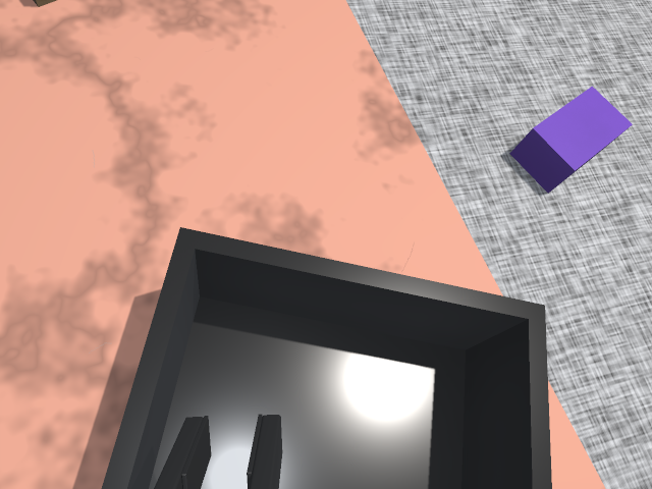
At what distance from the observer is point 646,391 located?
286 mm

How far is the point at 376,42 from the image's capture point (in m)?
0.354

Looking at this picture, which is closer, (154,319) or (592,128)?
(154,319)

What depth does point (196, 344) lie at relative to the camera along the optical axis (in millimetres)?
246

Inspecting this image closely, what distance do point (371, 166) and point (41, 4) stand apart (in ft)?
0.730

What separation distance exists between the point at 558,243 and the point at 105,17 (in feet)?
1.018

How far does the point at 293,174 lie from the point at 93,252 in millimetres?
115

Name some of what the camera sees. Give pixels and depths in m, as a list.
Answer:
- block (569, 139): 0.314 m

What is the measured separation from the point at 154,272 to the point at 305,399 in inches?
3.86

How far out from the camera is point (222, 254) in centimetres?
20.2

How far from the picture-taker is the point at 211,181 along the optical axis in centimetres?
28.6

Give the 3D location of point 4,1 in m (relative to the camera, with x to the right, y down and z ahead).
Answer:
(-0.193, -0.146, 0.308)

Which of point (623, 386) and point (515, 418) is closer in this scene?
point (515, 418)

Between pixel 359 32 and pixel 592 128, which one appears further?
pixel 359 32

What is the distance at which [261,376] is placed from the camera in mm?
246

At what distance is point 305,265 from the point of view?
0.680 feet

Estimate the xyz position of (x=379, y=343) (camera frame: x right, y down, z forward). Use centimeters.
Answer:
(2.7, 5.1, 26.4)

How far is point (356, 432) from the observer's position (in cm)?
24.4
